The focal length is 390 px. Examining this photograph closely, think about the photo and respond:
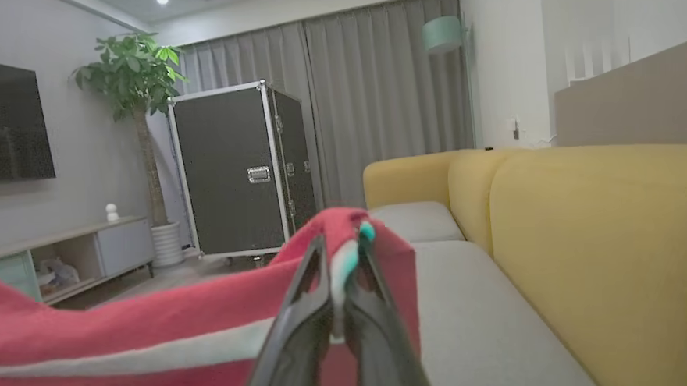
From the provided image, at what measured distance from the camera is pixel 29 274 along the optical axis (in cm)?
194.5

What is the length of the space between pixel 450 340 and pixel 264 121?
214.2 cm

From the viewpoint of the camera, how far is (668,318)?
0.455 metres

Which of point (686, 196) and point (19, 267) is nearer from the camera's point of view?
point (686, 196)

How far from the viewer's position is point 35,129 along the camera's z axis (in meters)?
2.384

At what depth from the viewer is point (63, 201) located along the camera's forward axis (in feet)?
8.512

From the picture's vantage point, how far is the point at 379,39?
3.533 meters

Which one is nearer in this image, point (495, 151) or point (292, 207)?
point (495, 151)

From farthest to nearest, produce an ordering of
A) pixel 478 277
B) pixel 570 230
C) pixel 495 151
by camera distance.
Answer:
pixel 495 151 → pixel 478 277 → pixel 570 230

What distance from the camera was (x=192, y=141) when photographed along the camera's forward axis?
8.746 ft

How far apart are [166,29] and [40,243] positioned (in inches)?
99.59

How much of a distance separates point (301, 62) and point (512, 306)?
10.647 feet

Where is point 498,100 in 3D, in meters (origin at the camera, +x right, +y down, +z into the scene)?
(0.958, -0.569, 2.430)

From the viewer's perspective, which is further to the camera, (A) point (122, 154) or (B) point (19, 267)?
(A) point (122, 154)

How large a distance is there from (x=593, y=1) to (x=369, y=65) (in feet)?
7.155

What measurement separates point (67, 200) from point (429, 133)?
291.5cm

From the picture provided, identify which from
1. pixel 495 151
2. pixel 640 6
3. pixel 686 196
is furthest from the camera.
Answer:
pixel 495 151

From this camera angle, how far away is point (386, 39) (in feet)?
11.566

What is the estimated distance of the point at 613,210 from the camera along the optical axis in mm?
590

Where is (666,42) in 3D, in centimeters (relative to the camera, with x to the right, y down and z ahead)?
(105.4, -49.3, 126.5)

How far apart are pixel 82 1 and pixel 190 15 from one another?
0.943 m

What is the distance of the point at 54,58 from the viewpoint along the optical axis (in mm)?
2692

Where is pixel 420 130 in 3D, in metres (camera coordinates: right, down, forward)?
(0.693, -0.562, 3.529)
